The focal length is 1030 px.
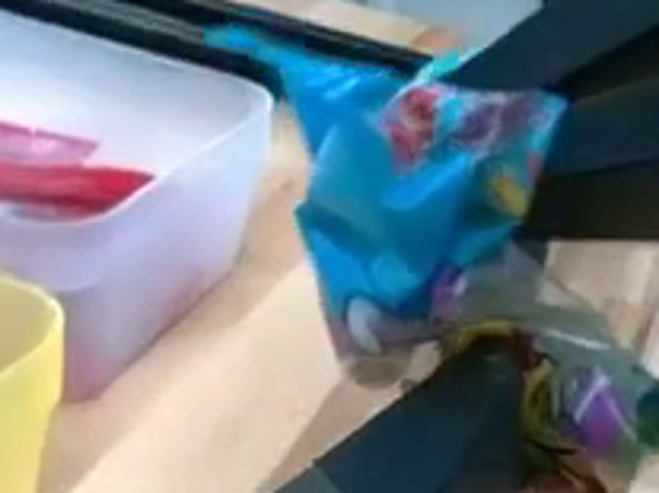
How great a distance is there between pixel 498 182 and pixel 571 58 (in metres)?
0.017

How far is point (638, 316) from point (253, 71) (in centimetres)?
24.6

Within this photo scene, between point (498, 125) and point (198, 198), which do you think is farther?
point (198, 198)

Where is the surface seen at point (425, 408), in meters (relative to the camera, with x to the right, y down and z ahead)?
(0.008, 0.014, 0.087)

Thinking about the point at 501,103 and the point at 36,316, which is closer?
the point at 501,103

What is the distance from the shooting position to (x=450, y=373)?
95 mm

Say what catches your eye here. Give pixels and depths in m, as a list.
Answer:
- blue-wrapped candy [409,189]: 0.101 m

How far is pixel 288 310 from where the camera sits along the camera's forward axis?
15.29 inches

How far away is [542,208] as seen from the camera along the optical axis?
0.108 m

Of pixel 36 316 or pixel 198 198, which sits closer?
pixel 36 316

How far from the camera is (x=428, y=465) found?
7.6 cm

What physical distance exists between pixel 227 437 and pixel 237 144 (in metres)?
0.100

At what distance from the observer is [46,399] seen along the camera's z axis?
0.258m

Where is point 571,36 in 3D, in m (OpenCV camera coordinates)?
(0.025, -0.022, 0.106)

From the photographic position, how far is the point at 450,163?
0.100 m

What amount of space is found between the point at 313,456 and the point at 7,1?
1.216 ft

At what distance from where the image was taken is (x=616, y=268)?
0.436m

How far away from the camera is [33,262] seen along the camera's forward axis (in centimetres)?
29.9
